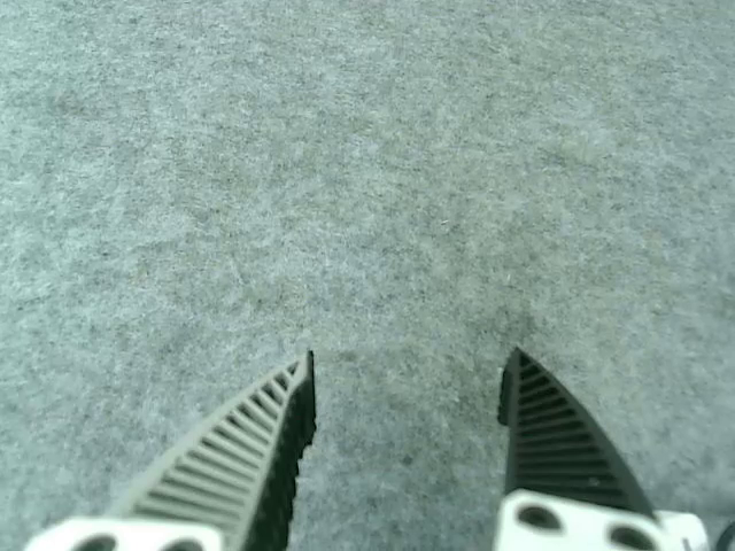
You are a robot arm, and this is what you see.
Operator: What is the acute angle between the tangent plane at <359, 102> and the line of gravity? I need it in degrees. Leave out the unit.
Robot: 90
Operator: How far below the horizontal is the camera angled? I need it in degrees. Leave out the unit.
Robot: 60
